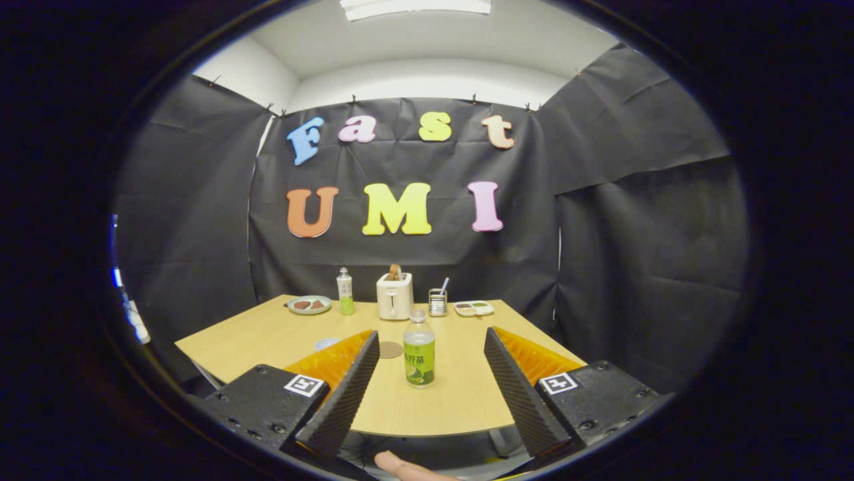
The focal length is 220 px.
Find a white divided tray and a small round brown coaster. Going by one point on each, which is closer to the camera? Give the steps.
White divided tray: pixel (473, 308), depth ≈ 83.3 cm
Small round brown coaster: pixel (391, 349), depth ≈ 51.7 cm
Compare the depths: 51.7 < 83.3
Closer to the camera: small round brown coaster
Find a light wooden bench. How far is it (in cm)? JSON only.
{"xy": [460, 401], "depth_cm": 29.6}
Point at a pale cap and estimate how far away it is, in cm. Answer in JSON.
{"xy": [419, 315], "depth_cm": 36.5}
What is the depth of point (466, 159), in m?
1.083
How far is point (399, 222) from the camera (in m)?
1.054
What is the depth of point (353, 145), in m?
1.053
